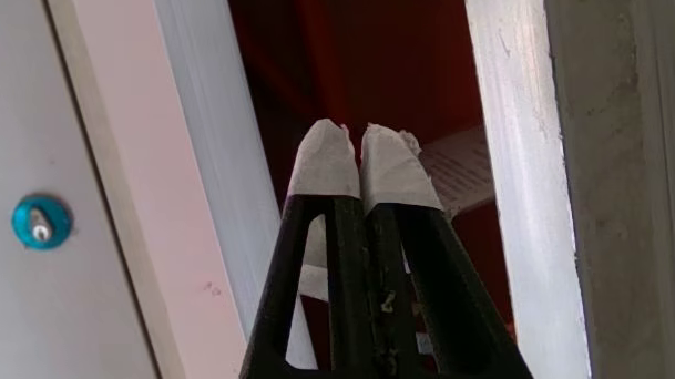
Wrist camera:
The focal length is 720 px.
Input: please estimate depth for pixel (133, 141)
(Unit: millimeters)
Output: 580 mm
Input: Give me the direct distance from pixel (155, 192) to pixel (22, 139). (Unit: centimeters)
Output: 12.6 cm
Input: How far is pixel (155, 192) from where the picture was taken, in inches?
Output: 23.3 in
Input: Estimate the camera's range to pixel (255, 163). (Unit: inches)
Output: 15.5 in
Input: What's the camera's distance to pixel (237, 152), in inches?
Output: 15.4 in
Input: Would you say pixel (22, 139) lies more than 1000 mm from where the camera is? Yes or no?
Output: no
